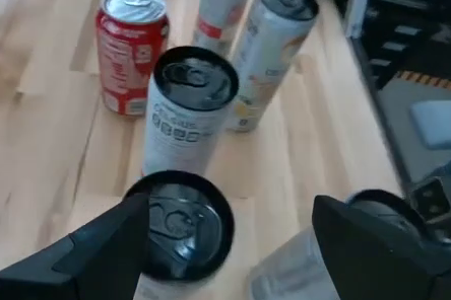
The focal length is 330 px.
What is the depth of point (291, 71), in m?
0.468
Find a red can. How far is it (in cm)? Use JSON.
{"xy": [132, 22], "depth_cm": 26.7}
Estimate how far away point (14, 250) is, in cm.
26.9
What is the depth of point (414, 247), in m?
0.069
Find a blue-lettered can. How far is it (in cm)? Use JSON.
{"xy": [193, 81], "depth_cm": 20.2}
